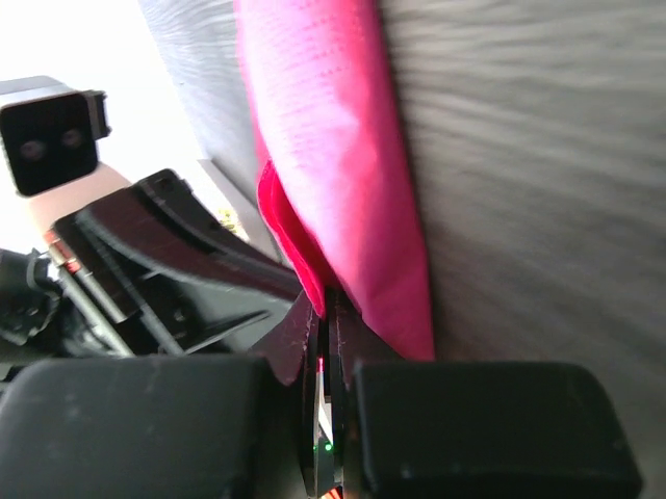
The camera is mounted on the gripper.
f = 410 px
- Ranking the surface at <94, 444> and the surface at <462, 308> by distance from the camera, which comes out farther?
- Looks like the surface at <462, 308>.
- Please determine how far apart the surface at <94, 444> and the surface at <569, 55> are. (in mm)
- Roughly 62 millimetres in a straight line.
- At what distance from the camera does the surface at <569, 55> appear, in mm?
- 48 millimetres.
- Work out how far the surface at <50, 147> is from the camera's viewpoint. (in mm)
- Depth: 178 millimetres.
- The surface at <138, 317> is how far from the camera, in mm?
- Roughly 185 millimetres from the viewpoint.
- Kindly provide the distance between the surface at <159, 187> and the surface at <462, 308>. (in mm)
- I'd say 160 millimetres.
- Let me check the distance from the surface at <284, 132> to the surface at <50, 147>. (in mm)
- About 141 millimetres apart.
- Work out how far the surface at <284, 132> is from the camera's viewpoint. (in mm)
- Somewhere near 95 millimetres.
